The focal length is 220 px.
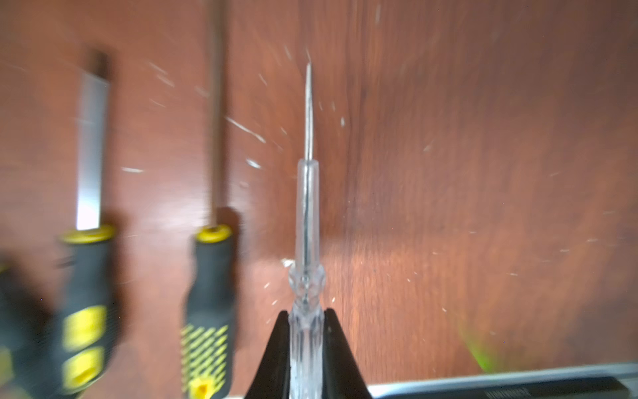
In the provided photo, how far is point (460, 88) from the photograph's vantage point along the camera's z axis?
0.352 ft

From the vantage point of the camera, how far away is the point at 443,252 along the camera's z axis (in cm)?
13.5

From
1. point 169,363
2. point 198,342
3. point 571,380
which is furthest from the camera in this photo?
point 571,380

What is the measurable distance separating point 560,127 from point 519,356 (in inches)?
6.27

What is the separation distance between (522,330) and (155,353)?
251 mm

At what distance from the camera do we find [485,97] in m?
0.11

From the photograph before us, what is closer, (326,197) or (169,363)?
(326,197)

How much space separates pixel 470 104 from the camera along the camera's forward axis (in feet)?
0.36

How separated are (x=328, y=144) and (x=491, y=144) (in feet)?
0.28

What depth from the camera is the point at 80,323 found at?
0.11 metres

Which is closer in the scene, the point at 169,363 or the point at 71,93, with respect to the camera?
the point at 71,93

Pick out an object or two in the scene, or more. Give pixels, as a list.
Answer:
- slender clear screwdriver [307, 220]

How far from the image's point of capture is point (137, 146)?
0.334ft

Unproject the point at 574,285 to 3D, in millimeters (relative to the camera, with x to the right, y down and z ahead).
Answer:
(181, 56, 153)

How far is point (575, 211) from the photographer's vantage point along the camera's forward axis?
135 mm

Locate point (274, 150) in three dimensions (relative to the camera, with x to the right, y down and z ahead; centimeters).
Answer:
(-1.8, -2.1, 10.8)

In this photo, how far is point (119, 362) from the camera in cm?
13.9

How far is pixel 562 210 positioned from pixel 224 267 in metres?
0.20
